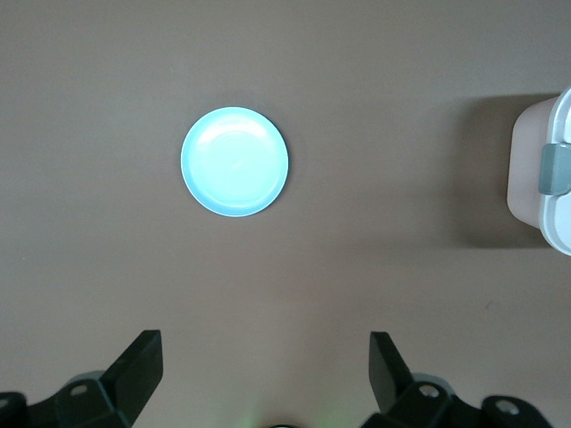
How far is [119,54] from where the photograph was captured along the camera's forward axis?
0.60 m

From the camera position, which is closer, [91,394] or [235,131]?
[91,394]

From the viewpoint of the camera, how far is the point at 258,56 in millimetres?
586

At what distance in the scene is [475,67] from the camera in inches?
22.25

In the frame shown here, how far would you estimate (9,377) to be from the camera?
0.73 meters

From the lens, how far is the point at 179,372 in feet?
2.31

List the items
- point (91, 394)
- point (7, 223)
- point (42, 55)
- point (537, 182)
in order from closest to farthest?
point (91, 394) → point (537, 182) → point (42, 55) → point (7, 223)

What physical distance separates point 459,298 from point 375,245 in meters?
0.19

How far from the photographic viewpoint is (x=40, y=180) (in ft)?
2.14

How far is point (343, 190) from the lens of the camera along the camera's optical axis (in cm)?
61.6

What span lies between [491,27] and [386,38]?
163 mm

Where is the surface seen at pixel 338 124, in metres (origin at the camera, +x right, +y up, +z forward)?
(0.090, 0.152, 0.596)

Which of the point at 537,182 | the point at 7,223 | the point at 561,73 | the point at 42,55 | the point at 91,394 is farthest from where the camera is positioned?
the point at 7,223

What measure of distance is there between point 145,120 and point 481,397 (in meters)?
0.81

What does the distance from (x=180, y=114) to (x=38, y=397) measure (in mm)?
669

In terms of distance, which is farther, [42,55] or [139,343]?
[42,55]

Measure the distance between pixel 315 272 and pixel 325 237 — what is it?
0.223 feet

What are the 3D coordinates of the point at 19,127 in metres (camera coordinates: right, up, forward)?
(-0.481, 0.156, 0.637)

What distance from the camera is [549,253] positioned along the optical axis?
610 mm

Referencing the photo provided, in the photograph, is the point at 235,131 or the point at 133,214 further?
the point at 133,214

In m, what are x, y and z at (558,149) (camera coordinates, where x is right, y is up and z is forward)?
(0.339, 0.080, 0.432)

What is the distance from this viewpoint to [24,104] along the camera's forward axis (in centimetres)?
62.8

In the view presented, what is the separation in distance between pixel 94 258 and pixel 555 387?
0.91 meters
